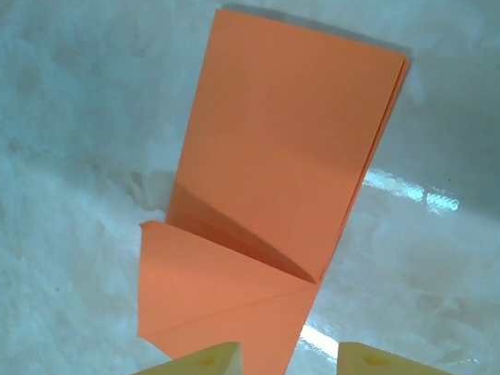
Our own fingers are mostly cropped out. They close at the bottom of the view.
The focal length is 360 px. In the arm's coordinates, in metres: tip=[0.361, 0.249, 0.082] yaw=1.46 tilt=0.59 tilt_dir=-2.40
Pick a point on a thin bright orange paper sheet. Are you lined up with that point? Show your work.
Thin bright orange paper sheet: at (292, 102)
Spot straight below the gripper: (363, 291)
Error right in the image ~ -0.032 m
Error up in the image ~ 0.084 m
Image right, in the arm's axes = (cos(yaw), sin(yaw)) = (cos(1.46), sin(1.46)) = (0.111, 0.994)
Image up, in the arm's axes = (-sin(yaw), cos(yaw)) = (-0.994, 0.111)
Move = error right * image right + error up * image up = -0.032 * (0.111, 0.994) + 0.084 * (-0.994, 0.111) = (-0.087, -0.022) m
New position = tip + move = (0.361, 0.249) + (-0.087, -0.022) = (0.274, 0.227) m
Distance to move = sqrt((-0.087)**2 + (-0.022)**2) = 0.090 m
Lined up (within 0.02 m)? 0.090 >= 0.02, so no
